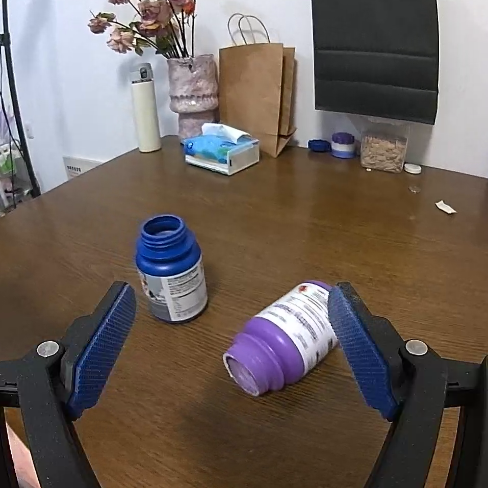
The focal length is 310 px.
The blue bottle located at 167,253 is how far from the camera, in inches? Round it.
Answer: 10
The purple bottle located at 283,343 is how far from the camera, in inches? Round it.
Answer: 8
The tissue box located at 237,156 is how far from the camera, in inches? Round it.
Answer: 25
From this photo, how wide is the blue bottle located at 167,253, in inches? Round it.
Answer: 2
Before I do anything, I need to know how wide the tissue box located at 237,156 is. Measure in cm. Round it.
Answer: 10
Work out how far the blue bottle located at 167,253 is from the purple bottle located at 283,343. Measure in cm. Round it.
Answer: 12
